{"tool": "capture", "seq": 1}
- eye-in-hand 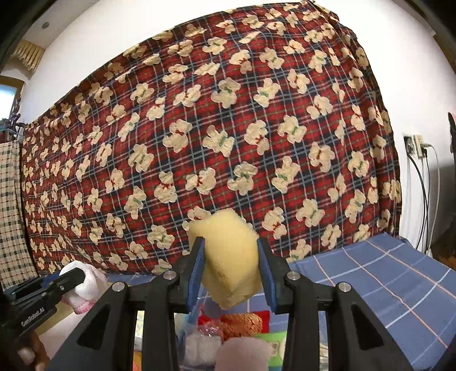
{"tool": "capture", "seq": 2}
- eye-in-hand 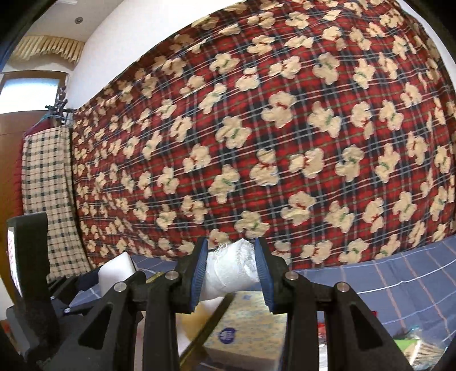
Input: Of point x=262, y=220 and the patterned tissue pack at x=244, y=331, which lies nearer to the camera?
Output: the patterned tissue pack at x=244, y=331
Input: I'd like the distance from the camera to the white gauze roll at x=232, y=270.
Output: 110mm
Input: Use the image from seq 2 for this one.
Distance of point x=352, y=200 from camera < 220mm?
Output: no
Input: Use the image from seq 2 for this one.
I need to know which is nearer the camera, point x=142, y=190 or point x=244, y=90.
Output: point x=244, y=90
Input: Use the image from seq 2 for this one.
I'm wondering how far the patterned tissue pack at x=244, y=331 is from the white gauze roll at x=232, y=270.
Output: 137mm
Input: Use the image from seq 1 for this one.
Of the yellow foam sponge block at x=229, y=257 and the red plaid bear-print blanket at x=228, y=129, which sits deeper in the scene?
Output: the red plaid bear-print blanket
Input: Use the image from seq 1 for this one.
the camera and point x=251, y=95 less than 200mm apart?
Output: no
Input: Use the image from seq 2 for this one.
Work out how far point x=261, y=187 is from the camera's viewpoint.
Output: 364mm
